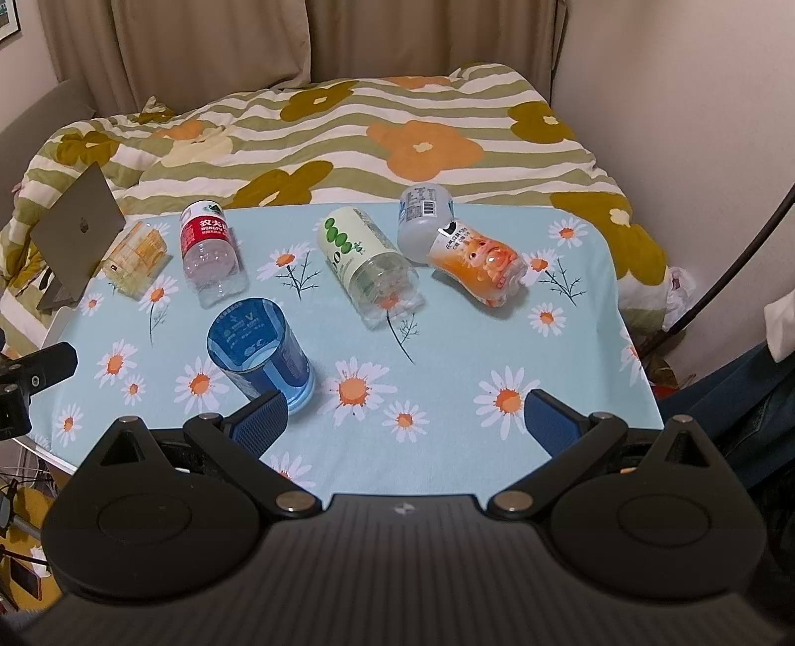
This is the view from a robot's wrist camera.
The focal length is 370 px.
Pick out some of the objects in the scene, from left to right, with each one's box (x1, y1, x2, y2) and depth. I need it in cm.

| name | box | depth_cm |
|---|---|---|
| striped floral blanket | [0, 64, 669, 339] | 90.6 |
| white plastic bottle | [180, 200, 247, 309] | 34.8 |
| blue plastic cup | [207, 298, 315, 413] | 29.6 |
| brown curtain | [306, 0, 566, 99] | 116.5 |
| white plastic bottle | [317, 206, 423, 328] | 32.6 |
| white plastic bottle | [398, 184, 528, 307] | 35.1 |

